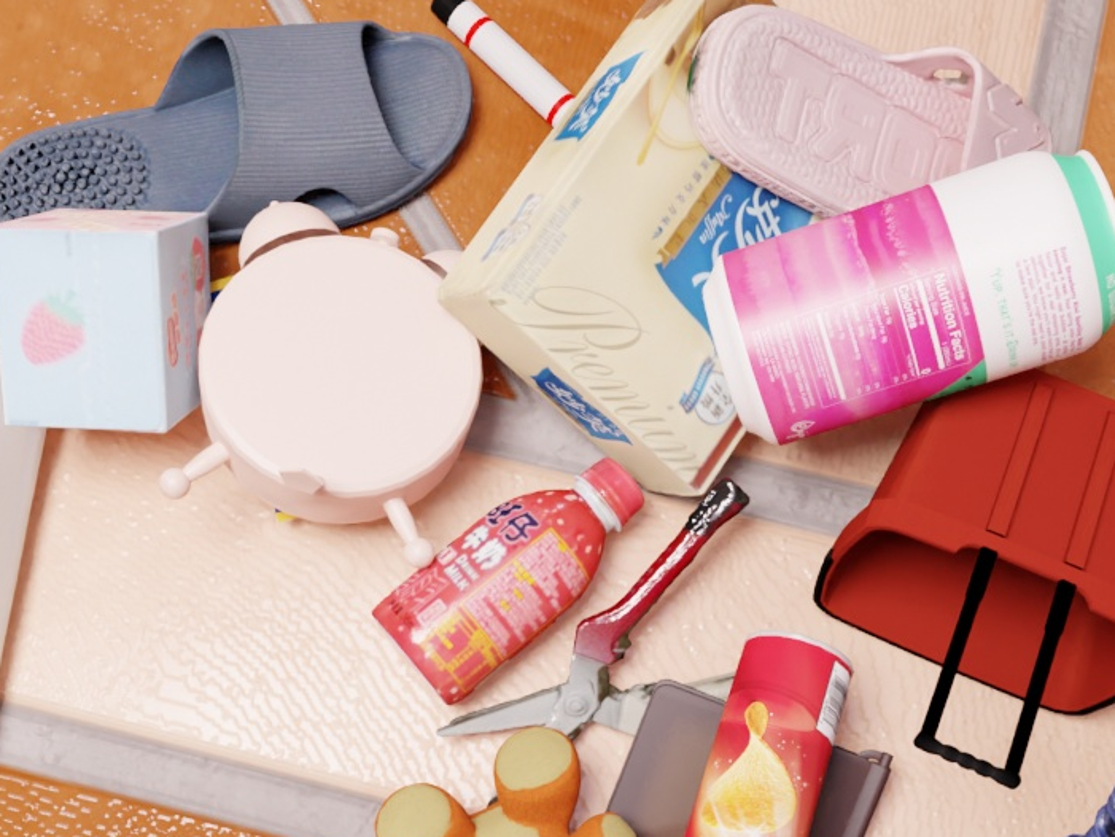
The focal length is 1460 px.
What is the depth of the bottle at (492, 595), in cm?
69.8
